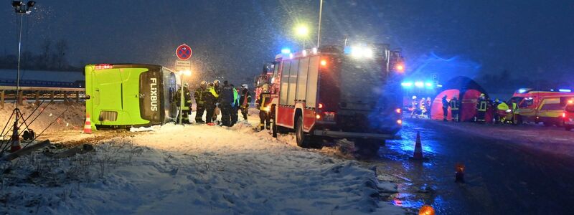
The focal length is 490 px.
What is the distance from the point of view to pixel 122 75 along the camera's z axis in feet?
46.9

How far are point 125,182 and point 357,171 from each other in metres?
3.74

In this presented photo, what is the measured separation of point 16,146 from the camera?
8695mm

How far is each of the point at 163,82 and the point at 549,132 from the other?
626 inches

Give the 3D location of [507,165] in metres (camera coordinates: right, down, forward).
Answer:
(4.77, 1.26, 10.52)

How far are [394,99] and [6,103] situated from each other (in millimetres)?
16159

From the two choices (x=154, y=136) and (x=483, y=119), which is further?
(x=483, y=119)

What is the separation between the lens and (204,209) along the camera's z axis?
5.51 meters

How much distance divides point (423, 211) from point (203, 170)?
3937 millimetres

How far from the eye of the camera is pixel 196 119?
61.9 feet

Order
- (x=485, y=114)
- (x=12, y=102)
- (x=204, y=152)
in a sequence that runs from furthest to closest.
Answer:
(x=485, y=114)
(x=12, y=102)
(x=204, y=152)

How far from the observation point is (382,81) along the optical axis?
473 inches

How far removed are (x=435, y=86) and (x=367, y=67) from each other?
25745 millimetres

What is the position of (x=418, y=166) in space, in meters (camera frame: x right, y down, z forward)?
(2.76, 1.24, 10.20)

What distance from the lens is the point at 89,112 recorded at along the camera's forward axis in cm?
1447

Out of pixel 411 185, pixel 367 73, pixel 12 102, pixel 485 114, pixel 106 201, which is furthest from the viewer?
pixel 485 114

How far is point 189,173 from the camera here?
731 cm

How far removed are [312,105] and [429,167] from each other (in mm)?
3179

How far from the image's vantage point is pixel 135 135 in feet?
44.4

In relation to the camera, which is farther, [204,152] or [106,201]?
[204,152]

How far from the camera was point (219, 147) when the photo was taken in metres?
10.9

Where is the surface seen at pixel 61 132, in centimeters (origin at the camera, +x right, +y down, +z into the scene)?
(-690, 78, 1488)

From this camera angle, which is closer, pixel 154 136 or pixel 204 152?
pixel 204 152
